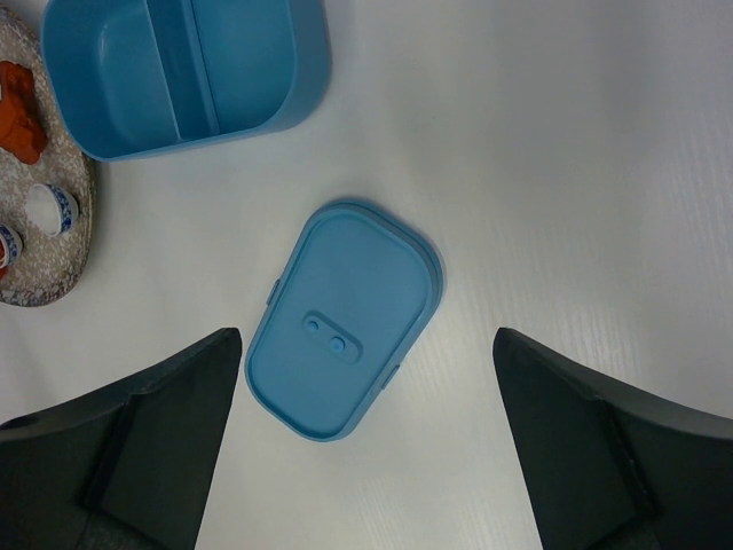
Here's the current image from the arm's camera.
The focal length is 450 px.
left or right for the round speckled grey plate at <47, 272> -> Left
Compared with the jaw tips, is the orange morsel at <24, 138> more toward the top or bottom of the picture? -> Top
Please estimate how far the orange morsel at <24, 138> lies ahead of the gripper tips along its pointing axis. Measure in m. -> Around 0.22 meters
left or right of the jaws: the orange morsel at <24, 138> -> Left
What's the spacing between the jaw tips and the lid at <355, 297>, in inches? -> Around 6 inches
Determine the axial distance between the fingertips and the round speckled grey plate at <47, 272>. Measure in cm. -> Around 19 centimeters
